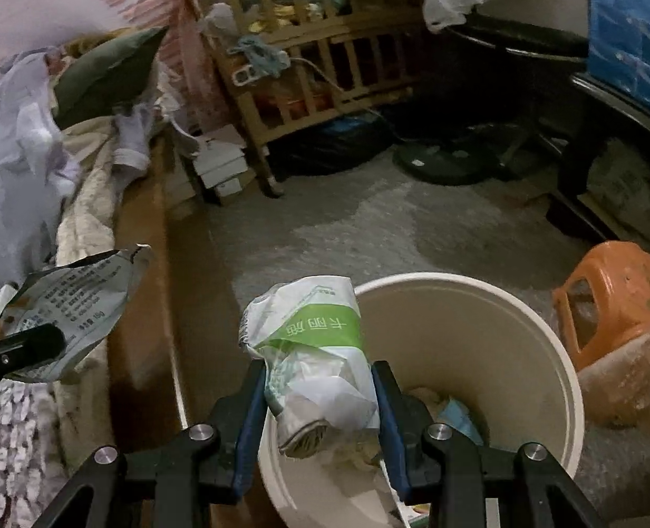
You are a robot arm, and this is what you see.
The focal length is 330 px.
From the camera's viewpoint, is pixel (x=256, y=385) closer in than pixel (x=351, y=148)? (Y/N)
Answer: Y
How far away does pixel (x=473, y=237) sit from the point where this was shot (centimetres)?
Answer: 80.9 centimeters
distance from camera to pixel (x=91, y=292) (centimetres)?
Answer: 13.3 centimeters
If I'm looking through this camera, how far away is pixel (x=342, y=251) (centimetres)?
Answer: 87.6 centimeters
